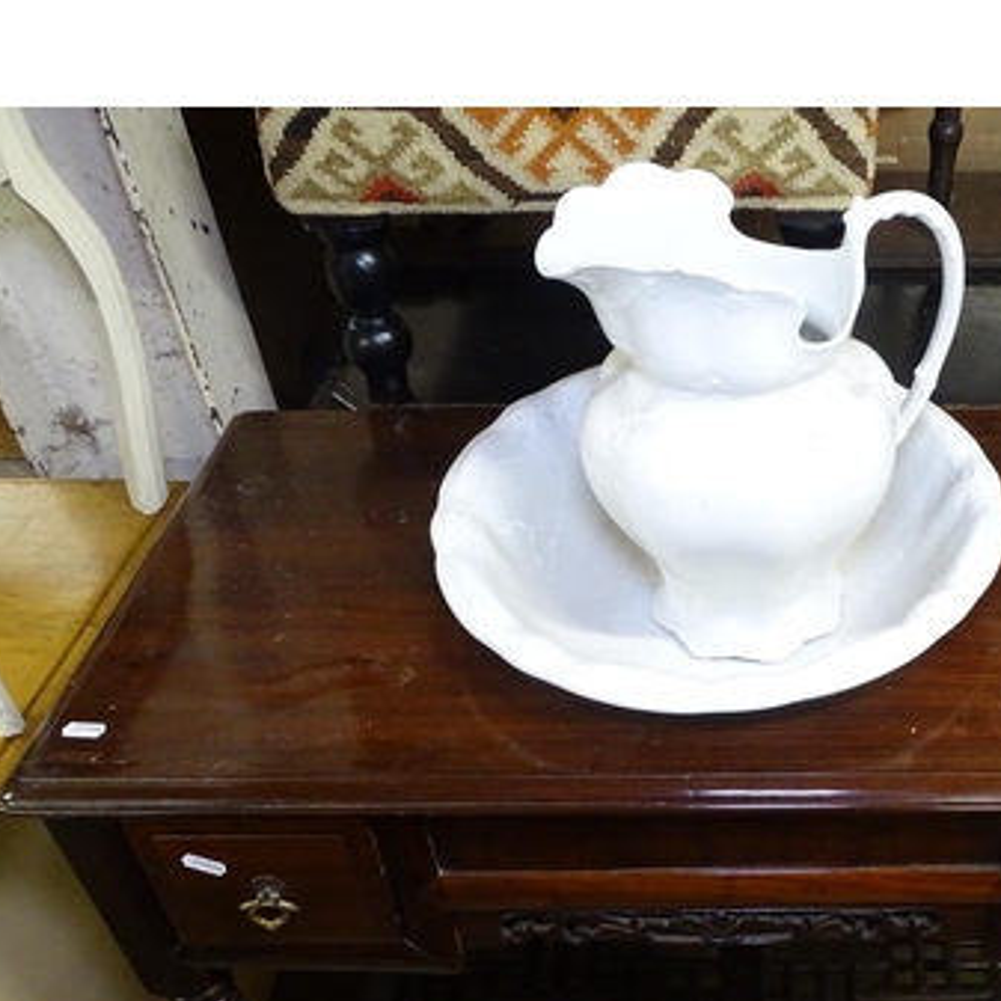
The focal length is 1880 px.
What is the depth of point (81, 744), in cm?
119.3
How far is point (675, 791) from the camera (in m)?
1.152
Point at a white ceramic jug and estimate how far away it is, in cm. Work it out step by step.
Location: (738, 396)
Edges: (696, 176), (785, 651)
Span in the image = sqrt((785 - 696)^2 + (651 - 176)^2) = 483 px
Actual span: about 29.3 cm
Distance = focal length * actual span / span in the image = 1880 * 29.3 / 483 = 114.0 cm
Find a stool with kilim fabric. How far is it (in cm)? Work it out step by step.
Location: (530, 179)
Edges: (286, 209), (874, 138)
Span in the image = sqrt((874 - 286)^2 + (209 - 138)^2) = 592 px
Actual span: about 44.8 cm
Distance = focal length * actual span / span in the image = 1880 * 44.8 / 592 = 142.3 cm
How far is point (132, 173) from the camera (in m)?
1.446
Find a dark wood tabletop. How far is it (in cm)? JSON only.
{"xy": [981, 717], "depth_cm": 119.1}
